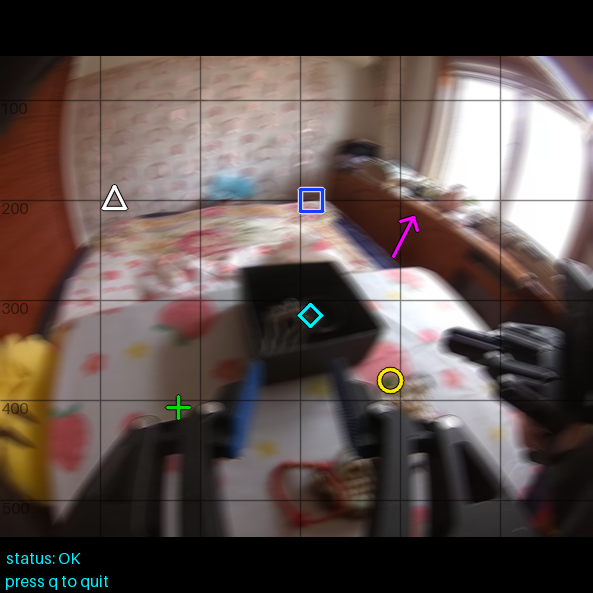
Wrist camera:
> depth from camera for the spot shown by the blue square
around 2084 mm
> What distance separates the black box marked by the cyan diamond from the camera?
around 265 mm
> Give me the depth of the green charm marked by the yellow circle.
around 230 mm
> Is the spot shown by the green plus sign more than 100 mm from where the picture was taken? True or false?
true
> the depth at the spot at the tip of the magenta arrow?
around 1304 mm
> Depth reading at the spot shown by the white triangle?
around 1283 mm
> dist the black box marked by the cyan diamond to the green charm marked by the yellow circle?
around 120 mm
